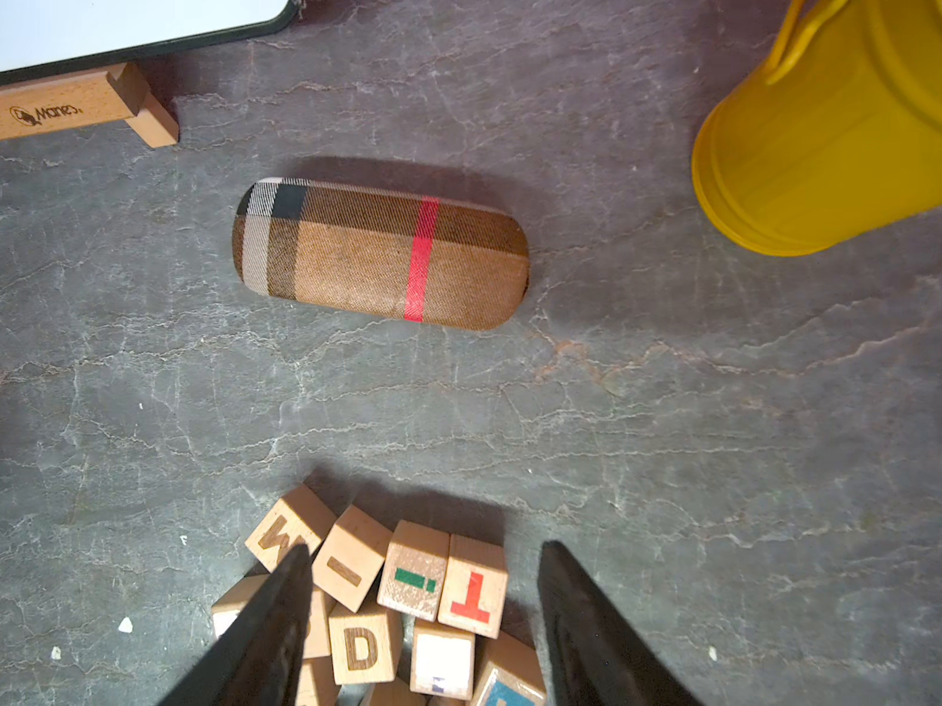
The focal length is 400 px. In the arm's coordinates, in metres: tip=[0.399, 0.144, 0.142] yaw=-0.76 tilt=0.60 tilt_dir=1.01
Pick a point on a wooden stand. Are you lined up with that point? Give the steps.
Wooden stand: pixel (53, 109)
Spot straight below the gripper: (455, 472)
Offset right in the image ≈ -0.206 m
Offset up in the image ≈ 0.178 m
Image right, in the arm's axes = (cos(yaw), sin(yaw)) = (cos(-0.76), sin(-0.76)) = (0.725, -0.689)
Image up, in the arm's axes = (-sin(yaw), cos(yaw)) = (0.689, 0.725)
Move = offset right * image right + offset up * image up = -0.206 * (0.725, -0.689) + 0.178 * (0.689, 0.725) = (-0.027, 0.271) m
Goal = tip + move = (0.399, 0.144) + (-0.027, 0.271) = (0.372, 0.415) m
Distance to move = sqrt((-0.027)^2 + 0.271^2) = 0.272 m
Lined up (within 0.02 m)? 0.272 >= 0.02, so no
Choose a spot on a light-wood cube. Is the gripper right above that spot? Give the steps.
Light-wood cube: pixel (352, 555)
Spot straight below the gripper: (455, 472)
Offset right in the image ≈ -0.049 m
Offset up in the image ≈ -0.034 m
Image right, in the arm's axes = (cos(yaw), sin(yaw)) = (cos(-0.76), sin(-0.76)) = (0.725, -0.689)
Image up, in the arm's axes = (-sin(yaw), cos(yaw)) = (0.689, 0.725)
Move = offset right * image right + offset up * image up = -0.049 * (0.725, -0.689) + (-0.034) * (0.689, 0.725) = (-0.059, 0.009) m
Goal = tip + move = (0.399, 0.144) + (-0.059, 0.009) = (0.340, 0.153) m
Distance to move = sqrt((-0.059)^2 + 0.009^2) = 0.060 m
Lined up (within 0.02 m)? 0.060 >= 0.02, so no
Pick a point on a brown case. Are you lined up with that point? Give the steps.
Brown case: pixel (371, 251)
Spot straight below the gripper: (455, 472)
Offset right in the image ≈ -0.038 m
Offset up in the image ≈ 0.107 m
Image right, in the arm's axes = (cos(yaw), sin(yaw)) = (cos(-0.76), sin(-0.76)) = (0.725, -0.689)
Image up, in the arm's axes = (-sin(yaw), cos(yaw)) = (0.689, 0.725)
Move = offset right * image right + offset up * image up = -0.038 * (0.725, -0.689) + 0.107 * (0.689, 0.725) = (0.046, 0.104) m
Goal = tip + move = (0.399, 0.144) + (0.046, 0.104) = (0.445, 0.248) m
Distance to move = sqrt(0.046^2 + 0.104^2) = 0.114 m
Lined up (within 0.02 m)? 0.114 >= 0.02, so no
